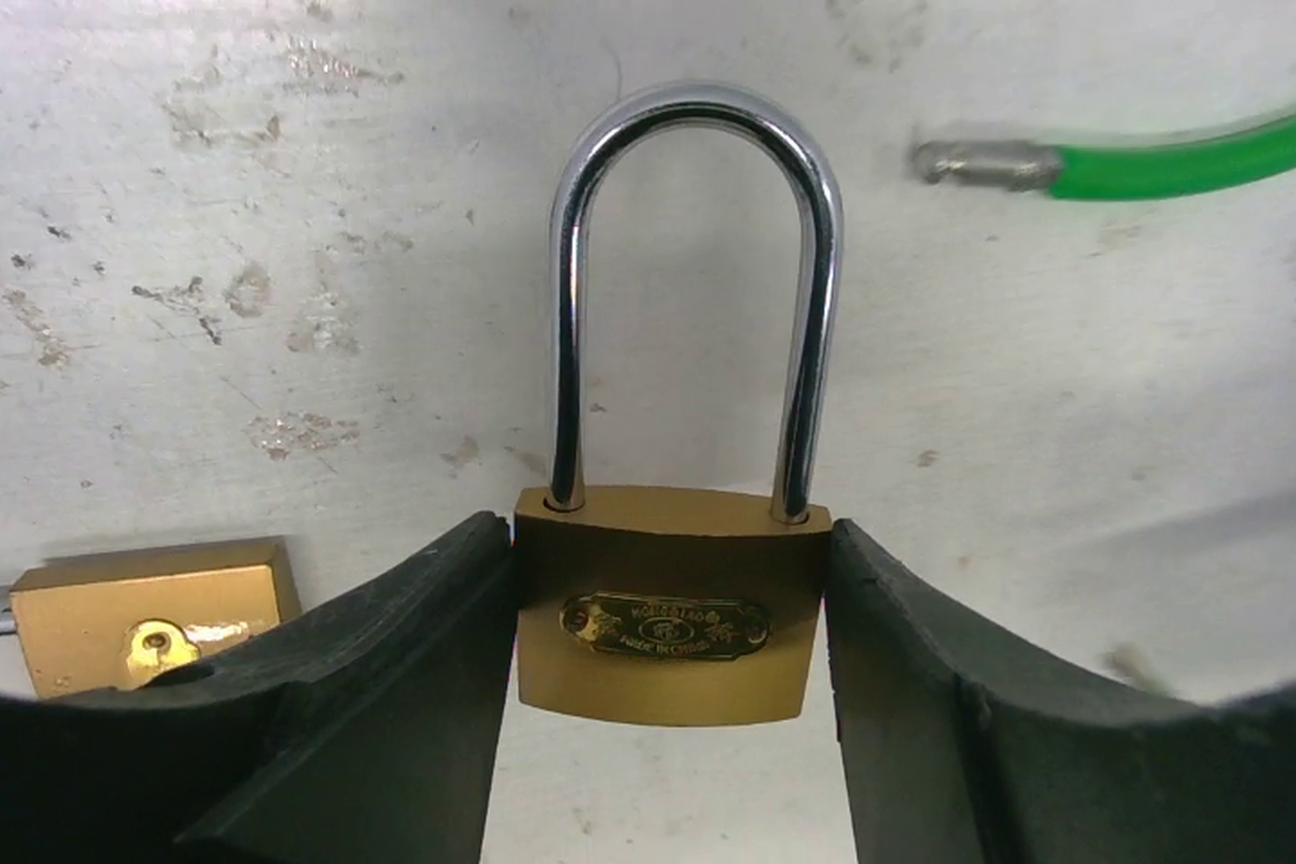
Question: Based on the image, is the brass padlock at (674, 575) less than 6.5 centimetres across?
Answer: Yes

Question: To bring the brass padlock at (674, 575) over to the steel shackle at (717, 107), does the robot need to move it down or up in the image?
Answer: Up

